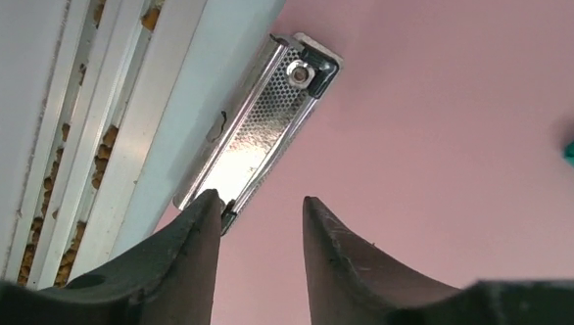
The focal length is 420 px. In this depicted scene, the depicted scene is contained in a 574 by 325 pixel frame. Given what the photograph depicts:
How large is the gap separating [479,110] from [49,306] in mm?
157

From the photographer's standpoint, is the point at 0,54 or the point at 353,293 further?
the point at 0,54

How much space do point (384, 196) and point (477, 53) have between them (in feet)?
0.216

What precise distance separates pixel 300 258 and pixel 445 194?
0.235 feet

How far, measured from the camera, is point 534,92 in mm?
155

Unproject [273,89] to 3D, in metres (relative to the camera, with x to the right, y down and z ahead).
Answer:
(-0.005, -0.029, 0.165)

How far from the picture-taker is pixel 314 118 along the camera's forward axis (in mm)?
171

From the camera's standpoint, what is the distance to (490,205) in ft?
0.578

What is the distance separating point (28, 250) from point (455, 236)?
0.286m

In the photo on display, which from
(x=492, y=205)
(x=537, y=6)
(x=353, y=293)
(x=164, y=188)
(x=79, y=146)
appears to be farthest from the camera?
(x=79, y=146)

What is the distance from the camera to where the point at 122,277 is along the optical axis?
0.077 meters

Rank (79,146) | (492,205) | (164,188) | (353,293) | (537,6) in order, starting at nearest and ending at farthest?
(353,293) → (537,6) → (492,205) → (164,188) → (79,146)

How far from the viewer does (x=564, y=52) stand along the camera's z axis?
0.148 m

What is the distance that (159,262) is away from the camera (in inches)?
3.39

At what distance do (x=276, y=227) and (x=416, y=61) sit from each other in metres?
0.094

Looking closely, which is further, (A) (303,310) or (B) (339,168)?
(A) (303,310)

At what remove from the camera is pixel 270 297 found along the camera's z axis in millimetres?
215

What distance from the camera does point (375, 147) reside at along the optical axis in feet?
0.566

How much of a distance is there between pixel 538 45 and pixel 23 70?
0.234 m

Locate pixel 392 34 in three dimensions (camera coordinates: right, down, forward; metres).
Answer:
(0.038, -0.046, 0.153)

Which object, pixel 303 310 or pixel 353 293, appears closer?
pixel 353 293

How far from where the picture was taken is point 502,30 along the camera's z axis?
0.485 feet

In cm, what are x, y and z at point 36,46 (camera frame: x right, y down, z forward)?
(-13.2, -6.1, 21.2)
